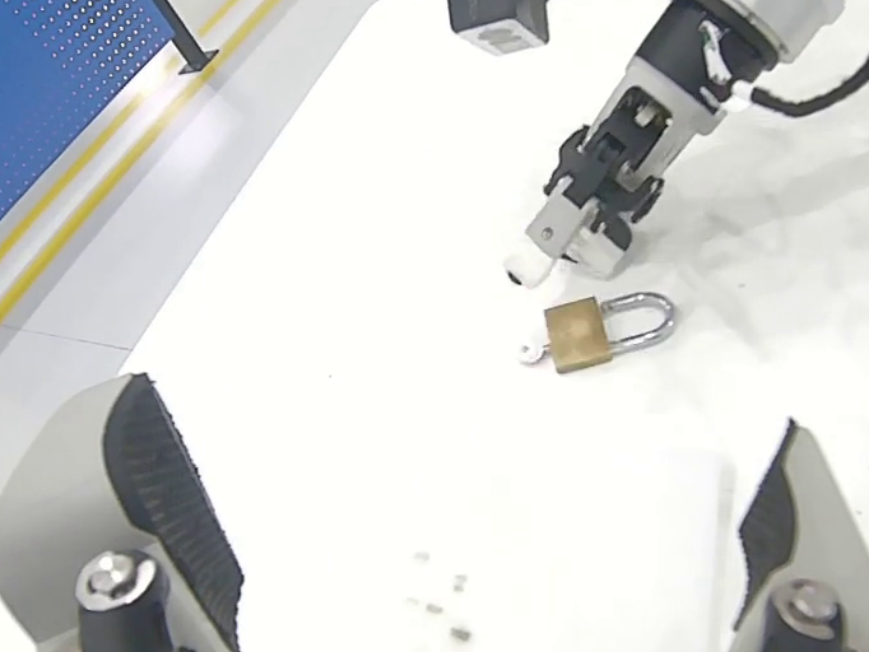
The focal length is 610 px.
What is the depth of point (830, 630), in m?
0.082
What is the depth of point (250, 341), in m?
0.451
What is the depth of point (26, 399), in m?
1.504
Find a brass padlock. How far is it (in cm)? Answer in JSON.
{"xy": [579, 339], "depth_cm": 34.8}
